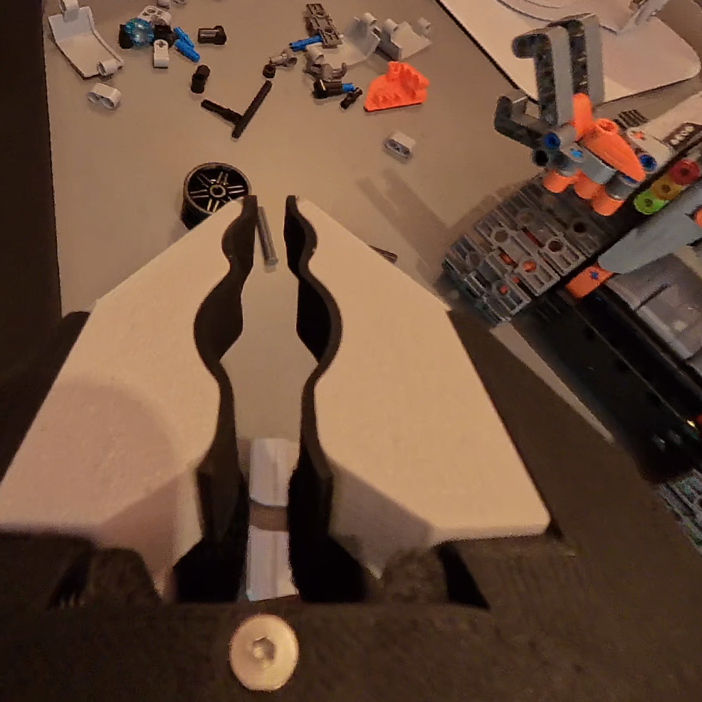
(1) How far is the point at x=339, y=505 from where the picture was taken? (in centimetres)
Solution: The camera is 7.6 centimetres from the point at x=339, y=505.
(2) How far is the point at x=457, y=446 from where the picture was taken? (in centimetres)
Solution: The camera is 7.8 centimetres from the point at x=457, y=446.
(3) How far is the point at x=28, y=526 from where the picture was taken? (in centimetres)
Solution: The camera is 6.3 centimetres from the point at x=28, y=526.
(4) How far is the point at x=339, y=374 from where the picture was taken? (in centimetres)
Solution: The camera is 8.5 centimetres from the point at x=339, y=374.
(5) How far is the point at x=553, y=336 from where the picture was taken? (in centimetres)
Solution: The camera is 26.5 centimetres from the point at x=553, y=336.
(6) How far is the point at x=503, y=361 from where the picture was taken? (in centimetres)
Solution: The camera is 9.1 centimetres from the point at x=503, y=361.
